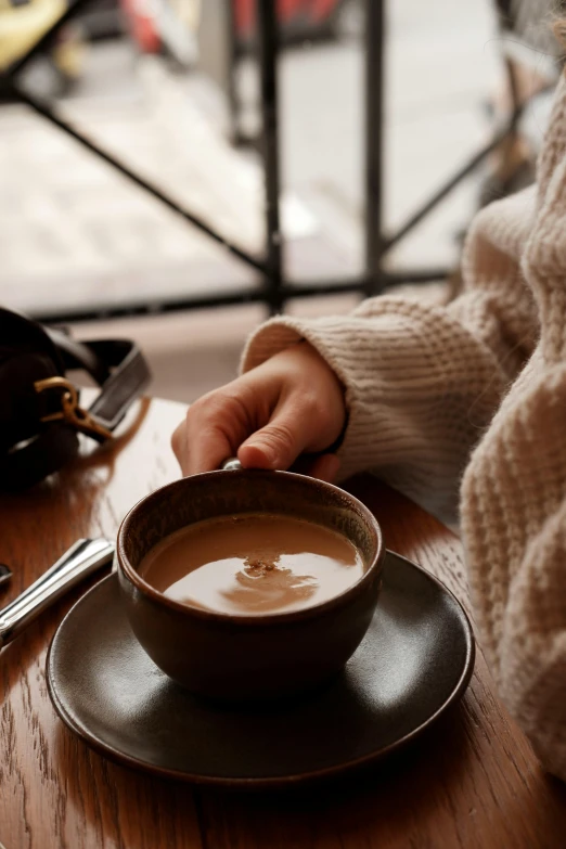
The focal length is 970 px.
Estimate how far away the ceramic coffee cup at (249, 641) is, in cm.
42.9
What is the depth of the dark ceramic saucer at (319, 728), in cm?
45.6
